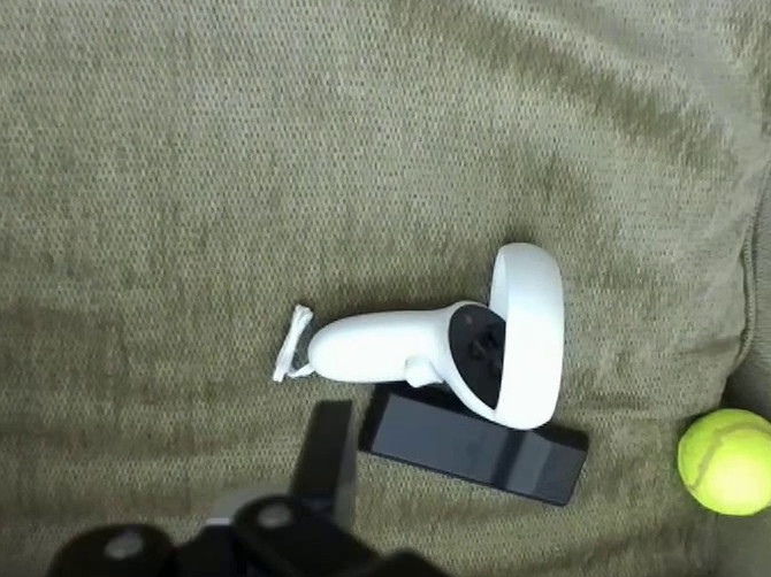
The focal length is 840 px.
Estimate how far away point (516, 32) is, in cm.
41.5
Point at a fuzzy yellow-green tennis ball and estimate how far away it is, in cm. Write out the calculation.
Location: (731, 446)
Edges: (710, 414), (758, 511)
Size in pixels = sqrt((758 - 710)^2 + (511 - 414)^2) = 108 px
Real size ≈ 6.1 cm
Distance = focal length * real size / size in pixels = 840 * 6.1 / 108 = 47.4 cm
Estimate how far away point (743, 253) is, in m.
0.506
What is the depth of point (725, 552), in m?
0.549
